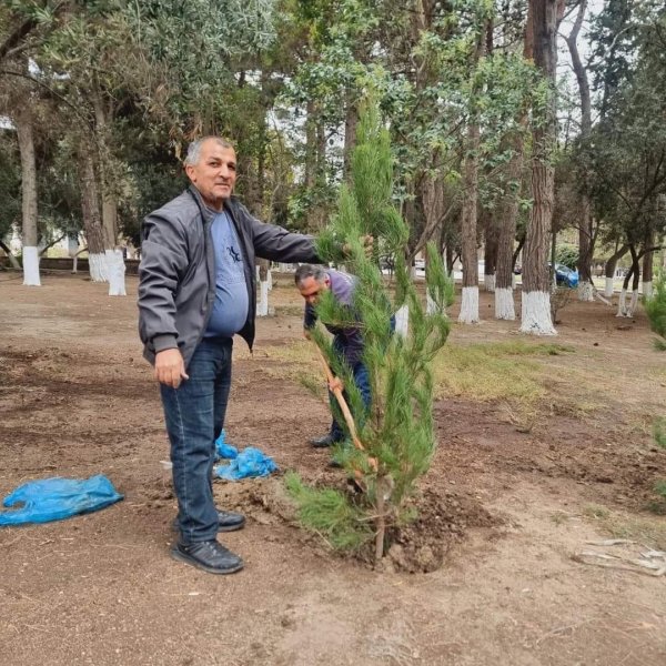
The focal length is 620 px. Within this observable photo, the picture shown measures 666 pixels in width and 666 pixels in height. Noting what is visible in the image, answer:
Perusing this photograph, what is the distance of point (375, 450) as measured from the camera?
9.05 feet

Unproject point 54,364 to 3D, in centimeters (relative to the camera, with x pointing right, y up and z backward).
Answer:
(-360, -41, -809)

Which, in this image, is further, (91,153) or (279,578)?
(91,153)

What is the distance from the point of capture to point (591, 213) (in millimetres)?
21000

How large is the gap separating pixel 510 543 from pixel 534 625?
743 mm

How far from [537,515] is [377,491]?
1.24m

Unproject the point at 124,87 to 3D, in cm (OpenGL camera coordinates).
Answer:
(-220, 260, -660)

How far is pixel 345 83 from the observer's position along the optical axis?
8.29 metres

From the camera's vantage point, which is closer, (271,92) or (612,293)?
(271,92)

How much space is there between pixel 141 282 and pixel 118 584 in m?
1.29

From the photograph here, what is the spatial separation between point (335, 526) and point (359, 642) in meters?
0.61

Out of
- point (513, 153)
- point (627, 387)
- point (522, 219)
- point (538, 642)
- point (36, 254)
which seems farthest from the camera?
point (522, 219)

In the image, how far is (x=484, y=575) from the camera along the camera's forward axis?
111 inches

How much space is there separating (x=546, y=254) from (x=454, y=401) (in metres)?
7.10

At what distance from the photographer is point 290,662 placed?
86.0 inches

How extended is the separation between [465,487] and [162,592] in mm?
2063

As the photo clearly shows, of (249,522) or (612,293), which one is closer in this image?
(249,522)

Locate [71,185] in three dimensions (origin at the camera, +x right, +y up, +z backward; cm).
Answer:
(-1194, 672, -2852)

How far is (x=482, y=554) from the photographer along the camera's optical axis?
3.02m

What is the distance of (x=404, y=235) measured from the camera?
285 cm

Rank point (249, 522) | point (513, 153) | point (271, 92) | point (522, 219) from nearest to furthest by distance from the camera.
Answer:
1. point (249, 522)
2. point (513, 153)
3. point (271, 92)
4. point (522, 219)

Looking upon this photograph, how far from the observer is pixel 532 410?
6.48 meters

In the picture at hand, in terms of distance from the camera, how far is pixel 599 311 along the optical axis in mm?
20469
